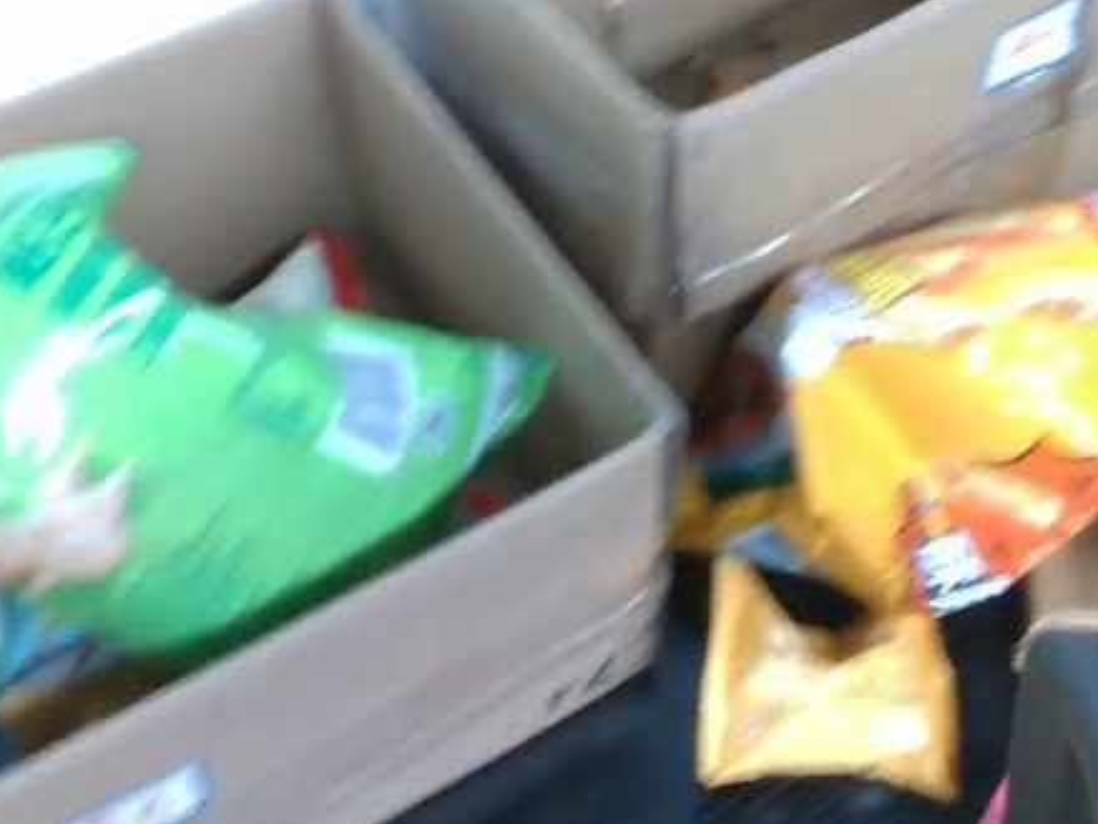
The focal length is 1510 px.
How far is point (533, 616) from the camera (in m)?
0.413
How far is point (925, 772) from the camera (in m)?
0.459
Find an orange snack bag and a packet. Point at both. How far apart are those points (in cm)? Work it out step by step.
Orange snack bag: pixel (996, 368), depth ≈ 44.0 cm
Packet: pixel (795, 699), depth ≈ 46.3 cm
Offset in the image plane ≈ 11.5 cm
Depth offset = 46.3 - 44.0 = 2.3 cm
Distance = √(offset in the image plane² + depth offset²) = √(11.5² + 2.3²) = 11.7 cm
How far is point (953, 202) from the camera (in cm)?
51.1
